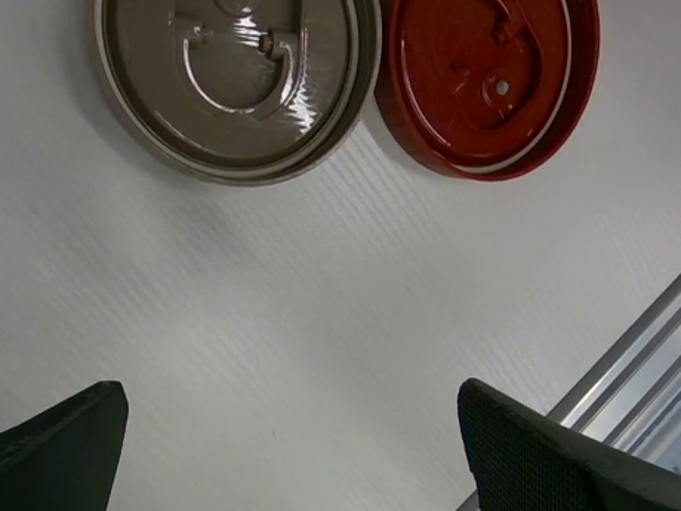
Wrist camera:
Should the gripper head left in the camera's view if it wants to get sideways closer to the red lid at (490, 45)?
no
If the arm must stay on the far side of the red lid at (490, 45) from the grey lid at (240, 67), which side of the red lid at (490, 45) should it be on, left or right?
right
